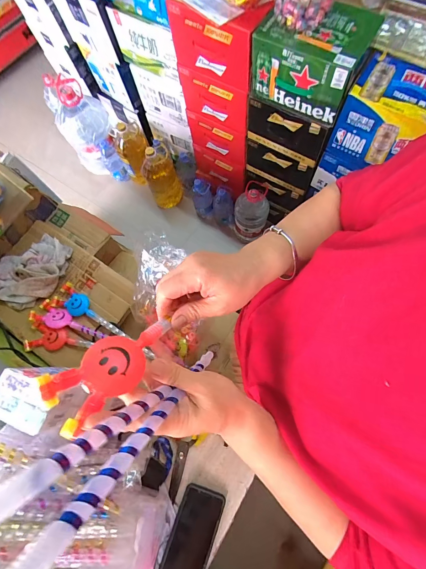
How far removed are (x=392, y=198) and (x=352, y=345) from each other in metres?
0.136

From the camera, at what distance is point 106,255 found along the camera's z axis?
0.836m

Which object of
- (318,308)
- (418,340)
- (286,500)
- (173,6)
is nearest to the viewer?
(418,340)

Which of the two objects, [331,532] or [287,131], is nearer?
[331,532]

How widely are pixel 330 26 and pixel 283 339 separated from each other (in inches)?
33.10

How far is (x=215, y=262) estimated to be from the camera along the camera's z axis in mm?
307

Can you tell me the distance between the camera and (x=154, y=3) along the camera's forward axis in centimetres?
94.4

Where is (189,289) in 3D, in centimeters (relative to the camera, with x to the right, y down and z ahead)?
(-2.4, 0.5, 29.8)

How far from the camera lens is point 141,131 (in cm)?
151.5

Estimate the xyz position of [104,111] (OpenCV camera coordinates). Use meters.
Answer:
(-0.540, -0.863, 1.443)

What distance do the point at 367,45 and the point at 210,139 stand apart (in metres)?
0.622

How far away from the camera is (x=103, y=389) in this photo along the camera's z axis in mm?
261

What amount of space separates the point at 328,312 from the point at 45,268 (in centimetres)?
69.7

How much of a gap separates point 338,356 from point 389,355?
4.7 centimetres

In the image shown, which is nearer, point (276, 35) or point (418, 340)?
point (418, 340)

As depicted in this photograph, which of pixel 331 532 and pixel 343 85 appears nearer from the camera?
pixel 331 532

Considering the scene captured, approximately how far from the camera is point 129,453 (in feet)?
0.688

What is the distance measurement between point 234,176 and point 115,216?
2.408 feet

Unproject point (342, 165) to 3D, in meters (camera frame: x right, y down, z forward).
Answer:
(0.426, -0.392, 0.910)

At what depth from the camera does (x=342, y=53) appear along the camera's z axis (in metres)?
0.663

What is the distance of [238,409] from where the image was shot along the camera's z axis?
289 mm

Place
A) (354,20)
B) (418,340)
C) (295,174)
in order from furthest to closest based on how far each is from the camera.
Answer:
1. (295,174)
2. (354,20)
3. (418,340)

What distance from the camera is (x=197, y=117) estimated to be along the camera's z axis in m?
1.120
